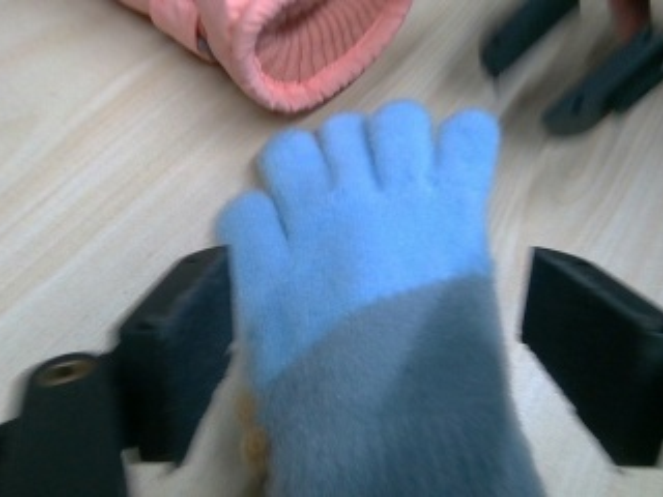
Any blue glove in view? Return a boolean. -> true
Less than 0.1 metres from the camera: is that where the point at 342,243 is? Return a boolean. -> false
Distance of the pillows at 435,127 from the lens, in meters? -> I can't find the pillows in this picture.
If you stretched a string from the point at 506,170 straight to the point at 3,317, how long would it be, in meters? -> That's roughly 0.173 metres.
